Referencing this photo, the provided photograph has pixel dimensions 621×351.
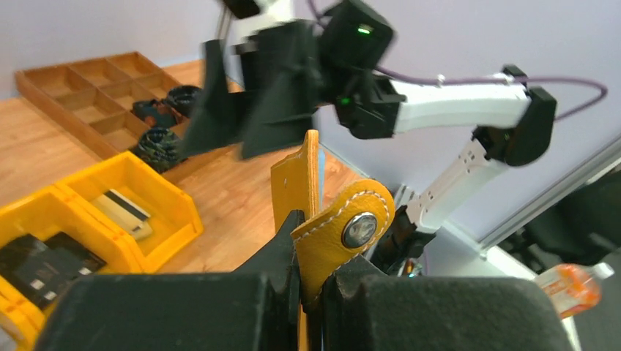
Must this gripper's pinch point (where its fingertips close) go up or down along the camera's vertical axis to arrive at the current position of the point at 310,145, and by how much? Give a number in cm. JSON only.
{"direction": "up", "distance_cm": 3.2}

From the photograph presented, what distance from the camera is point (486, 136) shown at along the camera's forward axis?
1.603ft

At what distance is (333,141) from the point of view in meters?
1.015

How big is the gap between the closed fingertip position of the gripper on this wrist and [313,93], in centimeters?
14.4

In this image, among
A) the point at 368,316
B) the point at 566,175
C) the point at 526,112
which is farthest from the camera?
the point at 566,175

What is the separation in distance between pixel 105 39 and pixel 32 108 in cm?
21.3

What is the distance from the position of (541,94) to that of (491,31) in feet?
1.245

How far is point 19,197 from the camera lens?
0.478 meters

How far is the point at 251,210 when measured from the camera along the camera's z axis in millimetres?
656

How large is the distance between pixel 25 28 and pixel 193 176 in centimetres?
38.2

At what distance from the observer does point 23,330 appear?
0.327 meters

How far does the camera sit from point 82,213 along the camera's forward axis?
42.5 centimetres

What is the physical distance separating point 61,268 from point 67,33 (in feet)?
1.559

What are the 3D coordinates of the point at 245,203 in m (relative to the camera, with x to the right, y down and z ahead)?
(-0.147, 0.052, 0.662)

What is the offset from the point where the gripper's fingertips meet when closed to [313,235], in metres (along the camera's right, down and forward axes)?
(0.000, -0.005, -0.071)

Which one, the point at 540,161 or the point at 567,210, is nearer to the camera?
the point at 540,161

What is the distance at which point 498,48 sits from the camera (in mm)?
707

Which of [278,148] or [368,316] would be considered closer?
[368,316]

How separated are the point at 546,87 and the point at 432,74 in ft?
0.813

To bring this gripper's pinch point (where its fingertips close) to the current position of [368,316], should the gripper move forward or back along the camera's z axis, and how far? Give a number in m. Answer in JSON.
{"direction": "back", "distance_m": 0.116}

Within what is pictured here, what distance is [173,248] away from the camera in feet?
1.608

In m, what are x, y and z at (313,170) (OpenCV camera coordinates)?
(-0.001, -0.003, 0.124)

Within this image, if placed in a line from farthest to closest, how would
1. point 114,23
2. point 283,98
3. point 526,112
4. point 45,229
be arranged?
point 114,23
point 45,229
point 526,112
point 283,98

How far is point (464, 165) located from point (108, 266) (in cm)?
57.3

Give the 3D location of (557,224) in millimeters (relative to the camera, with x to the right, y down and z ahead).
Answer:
(1695, 324, 2192)

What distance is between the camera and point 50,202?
432 mm

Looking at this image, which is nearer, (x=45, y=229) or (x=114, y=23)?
(x=45, y=229)
